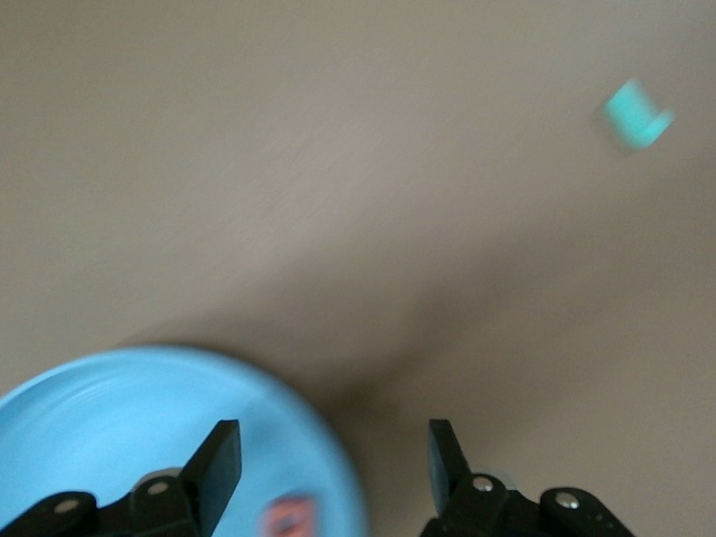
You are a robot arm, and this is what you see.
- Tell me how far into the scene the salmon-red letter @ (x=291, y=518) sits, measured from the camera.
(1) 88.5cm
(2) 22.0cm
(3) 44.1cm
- (2)
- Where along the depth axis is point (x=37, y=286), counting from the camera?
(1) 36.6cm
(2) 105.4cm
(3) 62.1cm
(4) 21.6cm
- (4)
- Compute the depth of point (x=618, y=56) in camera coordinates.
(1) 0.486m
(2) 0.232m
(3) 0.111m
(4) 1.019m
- (2)
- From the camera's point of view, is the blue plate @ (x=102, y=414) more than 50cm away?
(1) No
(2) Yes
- (1)
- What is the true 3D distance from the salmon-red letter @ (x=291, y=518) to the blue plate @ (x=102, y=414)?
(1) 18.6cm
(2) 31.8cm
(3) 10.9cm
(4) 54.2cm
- (3)
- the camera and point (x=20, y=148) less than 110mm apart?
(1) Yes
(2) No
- (2)
